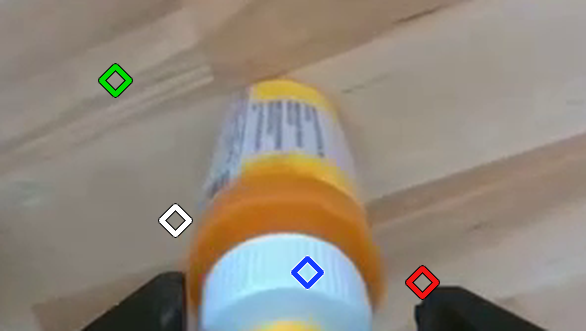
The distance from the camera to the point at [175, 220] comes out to 7.4 inches.
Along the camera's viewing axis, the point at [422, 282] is 7.8 inches out.
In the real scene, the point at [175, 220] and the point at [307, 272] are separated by 4.0 inches, point to point.
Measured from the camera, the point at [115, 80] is 6.8 inches away.
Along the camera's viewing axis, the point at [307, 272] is 3.7 inches out.
